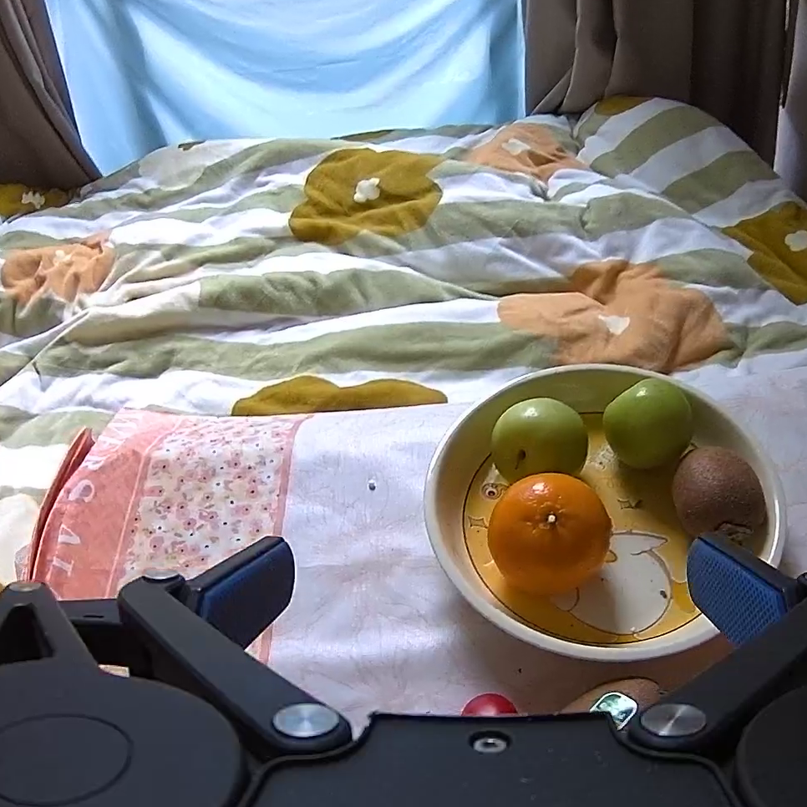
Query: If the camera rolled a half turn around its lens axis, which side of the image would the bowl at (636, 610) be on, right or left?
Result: left
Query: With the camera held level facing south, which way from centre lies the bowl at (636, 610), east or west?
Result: west
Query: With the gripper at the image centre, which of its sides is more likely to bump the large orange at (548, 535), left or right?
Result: right
